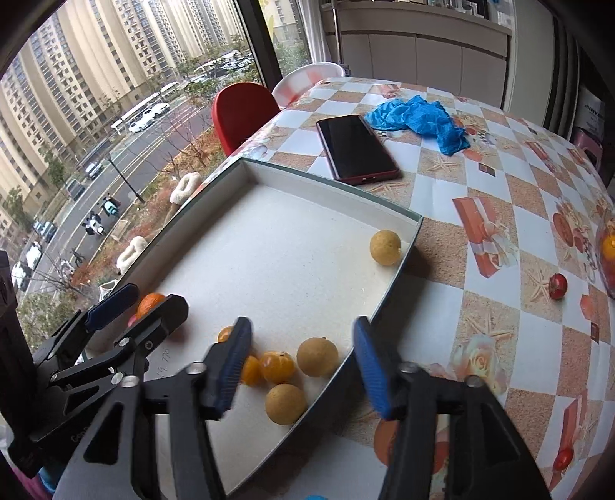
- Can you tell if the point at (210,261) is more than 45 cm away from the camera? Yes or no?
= No
